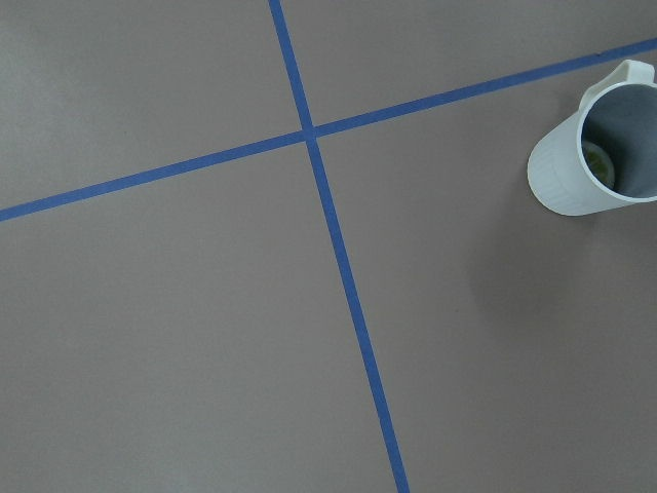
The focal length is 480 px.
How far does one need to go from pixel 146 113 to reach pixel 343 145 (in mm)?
180

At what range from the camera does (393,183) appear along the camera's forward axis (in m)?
0.42

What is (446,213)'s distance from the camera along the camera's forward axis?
1.374ft

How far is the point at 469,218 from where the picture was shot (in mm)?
418

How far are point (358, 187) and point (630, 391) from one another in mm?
291

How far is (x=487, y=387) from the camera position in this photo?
1.342 feet

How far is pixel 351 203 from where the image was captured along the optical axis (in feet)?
1.38

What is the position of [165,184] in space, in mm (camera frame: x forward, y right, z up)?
(425, -145, 58)

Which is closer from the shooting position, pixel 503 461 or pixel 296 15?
pixel 503 461

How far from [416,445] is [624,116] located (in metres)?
0.31

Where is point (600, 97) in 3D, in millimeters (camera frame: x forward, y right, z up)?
(329, 188, 105)

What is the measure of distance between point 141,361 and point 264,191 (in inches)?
7.20

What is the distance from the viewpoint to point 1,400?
416 mm

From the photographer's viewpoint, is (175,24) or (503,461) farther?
(175,24)

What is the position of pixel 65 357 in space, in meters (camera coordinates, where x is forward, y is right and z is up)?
(0.417, -0.231, -0.095)

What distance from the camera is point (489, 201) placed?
0.42 meters

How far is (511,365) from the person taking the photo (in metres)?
0.41

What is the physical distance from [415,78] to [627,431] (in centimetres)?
35.6

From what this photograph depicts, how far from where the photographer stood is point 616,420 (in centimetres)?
40.5

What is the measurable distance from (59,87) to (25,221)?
0.12 m
